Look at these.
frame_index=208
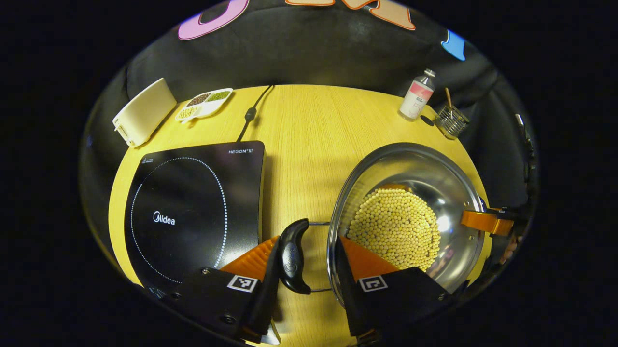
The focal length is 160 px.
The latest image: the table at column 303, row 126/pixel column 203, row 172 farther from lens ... the table at column 303, row 126
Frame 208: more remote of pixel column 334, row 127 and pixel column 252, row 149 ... pixel column 334, row 127
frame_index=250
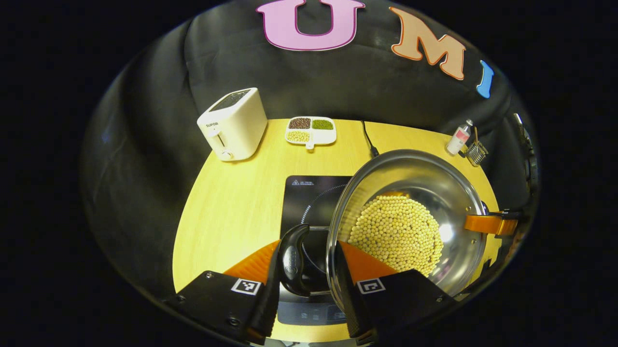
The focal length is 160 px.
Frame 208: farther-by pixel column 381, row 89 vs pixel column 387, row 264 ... 28.6 centimetres
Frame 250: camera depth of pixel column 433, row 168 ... 15.3 centimetres
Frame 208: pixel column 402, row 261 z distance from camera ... 13.4 centimetres
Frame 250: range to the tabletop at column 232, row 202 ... 25.0 centimetres
